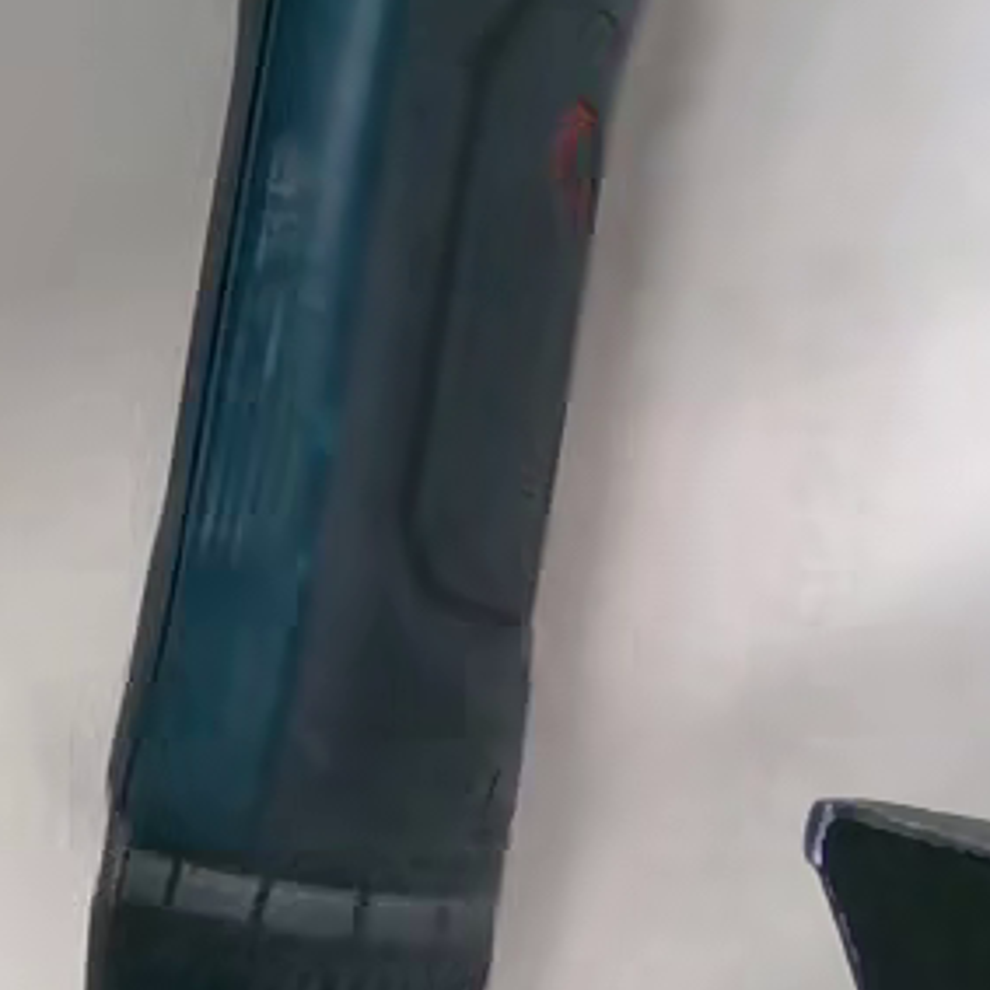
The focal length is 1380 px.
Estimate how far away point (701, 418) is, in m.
0.138
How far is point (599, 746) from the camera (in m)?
0.137
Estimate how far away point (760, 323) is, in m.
0.137
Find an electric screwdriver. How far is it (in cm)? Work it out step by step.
Location: (316, 760)
Edges: (148, 577), (528, 637)
Apparent span = sqrt((528 - 148)^2 + (637 - 577)^2) = 385 px
Physical span ≈ 3.1 cm
Distance = focal length * physical span / apparent span = 1380 * 3.1 / 385 = 11.1 cm
